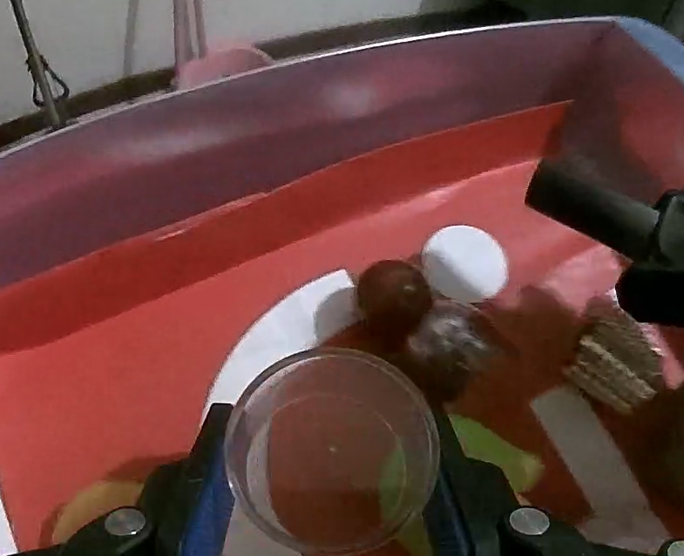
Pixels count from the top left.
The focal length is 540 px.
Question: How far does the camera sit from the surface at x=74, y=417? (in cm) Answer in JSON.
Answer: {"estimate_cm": 15.1}

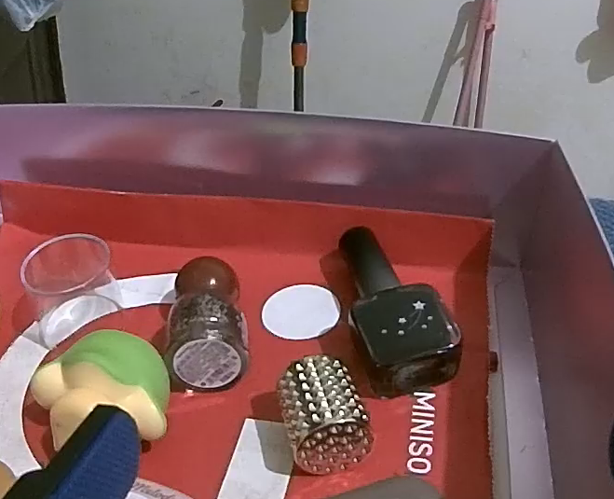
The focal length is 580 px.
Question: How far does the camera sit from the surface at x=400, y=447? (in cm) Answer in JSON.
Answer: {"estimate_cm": 18.0}

